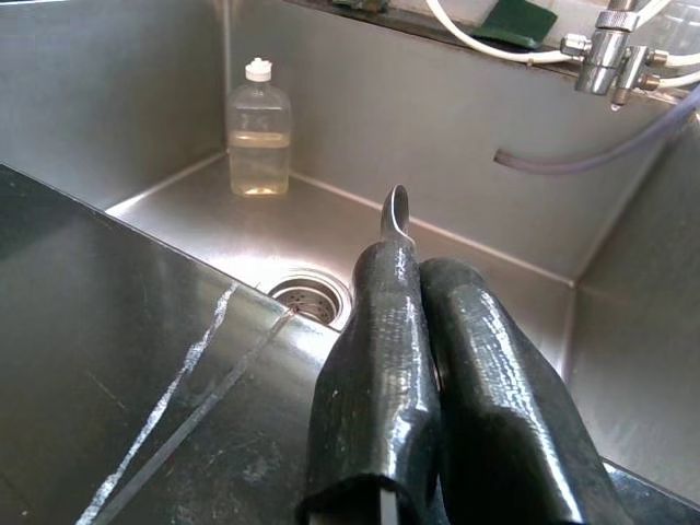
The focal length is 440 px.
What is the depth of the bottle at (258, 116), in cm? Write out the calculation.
True span ~ 16.3 cm
Edges: (258, 58), (258, 195)
Apparent span = 195 - 58 = 137 px
Distance from the camera = focal length * true span / apparent span = 440 * 16.3 / 137 = 52.4 cm
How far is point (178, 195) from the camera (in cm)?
55.2
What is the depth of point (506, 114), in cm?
44.8
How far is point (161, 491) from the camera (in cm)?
8.8
